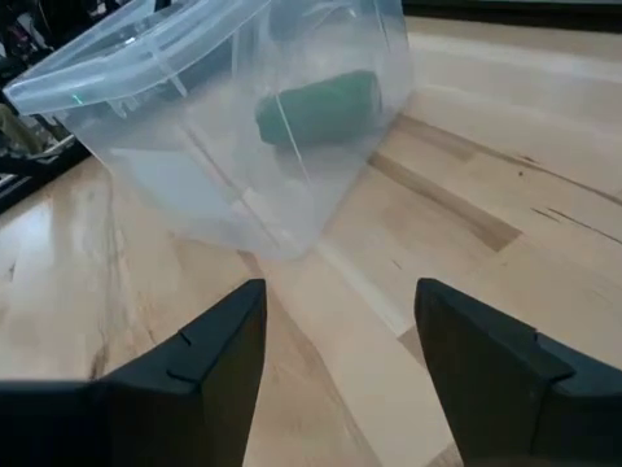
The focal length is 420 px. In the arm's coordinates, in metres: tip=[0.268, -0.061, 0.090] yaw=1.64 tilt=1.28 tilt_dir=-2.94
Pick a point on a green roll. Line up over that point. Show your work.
Green roll: at (332, 108)
Where the gripper would land: (426, 451)
Gap right in the image: about -0.001 m
Gap up in the image: about 0.186 m
Image right, in the arm's axes = (cos(yaw), sin(yaw)) = (cos(1.64), sin(1.64)) = (-0.069, 0.998)
Image up, in the arm's axes = (-sin(yaw), cos(yaw)) = (-0.998, -0.069)
Move = gap right * image right + gap up * image up = -0.001 * (-0.069, 0.998) + 0.186 * (-0.998, -0.069) = (-0.186, -0.014) m
New position = tip + move = (0.268, -0.061) + (-0.186, -0.014) = (0.082, -0.075) m
Distance to move = sqrt((-0.186)^2 + (-0.014)^2) = 0.187 m
Lined up already (within 0.02 m)? 0.187 >= 0.02, so no
